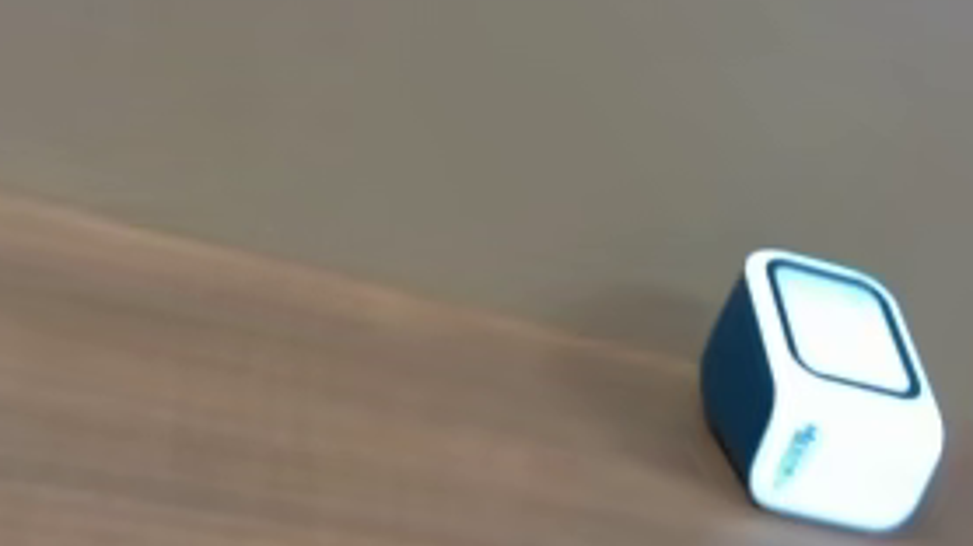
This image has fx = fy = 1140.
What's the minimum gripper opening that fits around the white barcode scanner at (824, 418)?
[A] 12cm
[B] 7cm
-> A
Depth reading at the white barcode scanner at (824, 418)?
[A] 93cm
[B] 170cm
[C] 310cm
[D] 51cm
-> D
